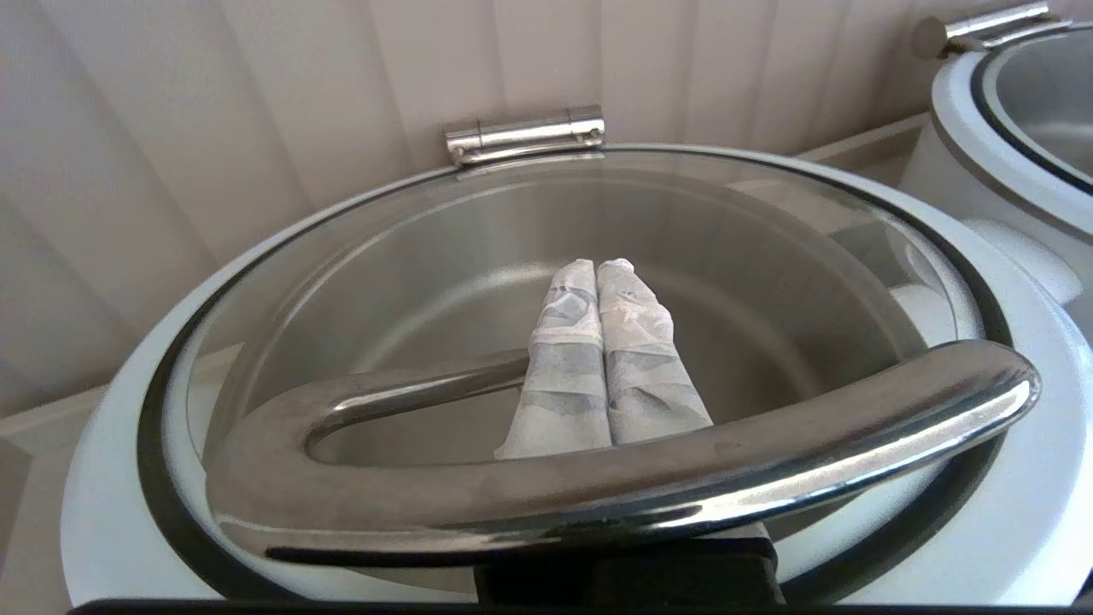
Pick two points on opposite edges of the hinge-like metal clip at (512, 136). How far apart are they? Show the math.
Actual size ≈ 12.1 cm
Endpoints: (445, 146), (604, 124)
Apparent size = √((604 − 445)² + (146 − 124)²) = 161 px
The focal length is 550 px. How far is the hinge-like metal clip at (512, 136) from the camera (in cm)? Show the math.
Depth = focal length × actual size ÷ apparent size = 550 × 12.1 ÷ 161 = 41.3 cm
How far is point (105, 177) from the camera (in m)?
0.34
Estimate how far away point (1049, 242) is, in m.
0.32
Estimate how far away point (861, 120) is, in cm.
59.1
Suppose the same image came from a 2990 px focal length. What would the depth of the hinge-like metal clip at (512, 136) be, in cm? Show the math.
Depth = focal length × actual size ÷ apparent size = 2990 × 12.1 ÷ 161 = 224.7 cm
